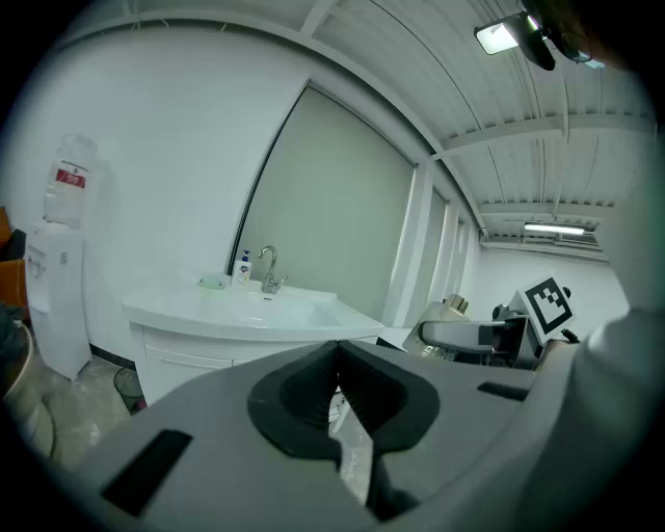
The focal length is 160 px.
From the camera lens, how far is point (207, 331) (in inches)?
15.49

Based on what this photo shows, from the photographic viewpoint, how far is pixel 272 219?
1043 millimetres

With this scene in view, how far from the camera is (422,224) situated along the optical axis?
5.736 feet

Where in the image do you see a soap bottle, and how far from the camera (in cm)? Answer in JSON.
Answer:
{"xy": [242, 266], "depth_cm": 76.0}

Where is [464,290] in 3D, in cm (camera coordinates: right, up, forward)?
(291.0, -56.5, 286.8)

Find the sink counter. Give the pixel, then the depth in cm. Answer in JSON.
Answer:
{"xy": [250, 311], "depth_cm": 71.6}

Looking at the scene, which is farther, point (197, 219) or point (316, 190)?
point (316, 190)

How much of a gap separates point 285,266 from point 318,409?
1.10 metres

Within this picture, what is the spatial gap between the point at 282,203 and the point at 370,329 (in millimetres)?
1003

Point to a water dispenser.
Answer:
(56, 281)

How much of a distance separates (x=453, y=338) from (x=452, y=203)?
127.80 inches

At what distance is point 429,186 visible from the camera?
178.7 centimetres

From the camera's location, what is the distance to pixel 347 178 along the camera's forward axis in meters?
1.32

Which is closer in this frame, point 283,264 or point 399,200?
point 283,264

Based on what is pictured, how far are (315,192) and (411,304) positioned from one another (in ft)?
6.32

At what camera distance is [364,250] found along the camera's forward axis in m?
1.50

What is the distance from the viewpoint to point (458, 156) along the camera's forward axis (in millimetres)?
1645

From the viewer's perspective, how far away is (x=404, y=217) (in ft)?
5.92

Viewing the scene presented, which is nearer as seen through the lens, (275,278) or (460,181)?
(275,278)

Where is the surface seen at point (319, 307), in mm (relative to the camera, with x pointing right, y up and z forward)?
(-86, -256, 933)
